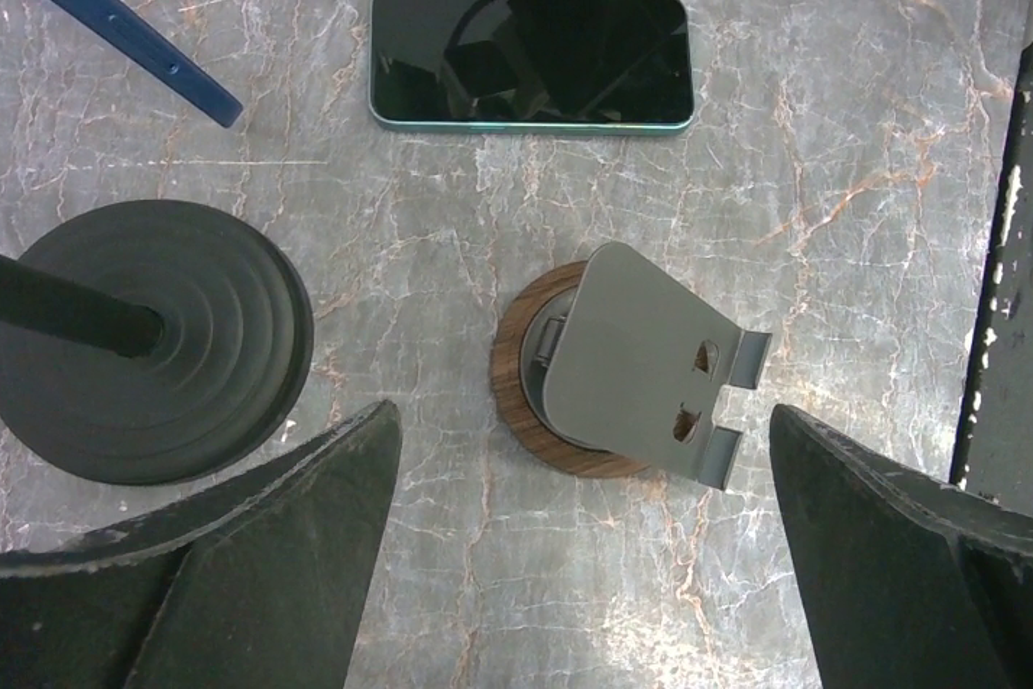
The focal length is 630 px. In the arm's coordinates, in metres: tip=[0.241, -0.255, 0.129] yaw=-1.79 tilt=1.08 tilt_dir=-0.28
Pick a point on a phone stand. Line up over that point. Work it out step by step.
Phone stand: at (618, 352)
Going straight down, the gripper lands at: (570, 434)
Offset right in the picture ≈ 0.017 m
Offset up in the picture ≈ 0.028 m
Picture right, in the arm's axes = (cos(yaw), sin(yaw)) = (cos(-1.79), sin(-1.79)) = (-0.217, -0.976)
Picture up, in the arm's axes = (-sin(yaw), cos(yaw)) = (0.976, -0.217)
Move = offset right × picture right + offset up × picture up = 0.017 × (-0.217, -0.976) + 0.028 × (0.976, -0.217) = (0.024, -0.023) m
New position = tip + move = (0.241, -0.255) + (0.024, -0.023) = (0.265, -0.278) m
Distance to move = √(0.024² + (-0.023)²) = 0.033 m
Lined up already (within 0.02 m)? 0.033 ≥ 0.02, so no
